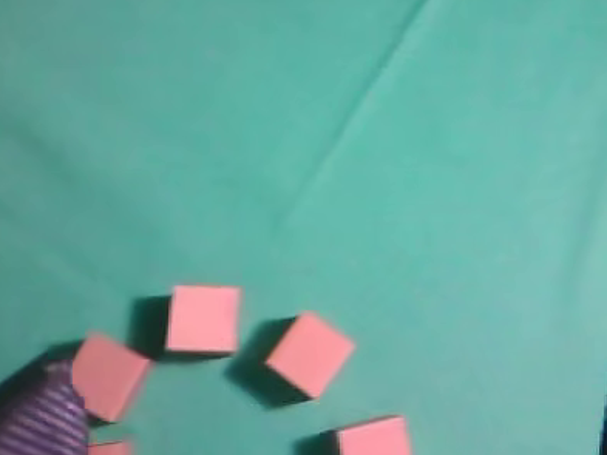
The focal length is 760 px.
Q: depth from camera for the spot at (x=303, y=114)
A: 41.0 cm
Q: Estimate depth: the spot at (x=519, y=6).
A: 43.6 cm
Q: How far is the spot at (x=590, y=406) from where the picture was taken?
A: 38.9 cm
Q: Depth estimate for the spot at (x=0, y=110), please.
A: 39.9 cm
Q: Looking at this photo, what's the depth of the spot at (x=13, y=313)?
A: 37.8 cm
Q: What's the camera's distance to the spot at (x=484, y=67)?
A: 42.7 cm
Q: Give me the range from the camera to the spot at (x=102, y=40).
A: 41.1 cm
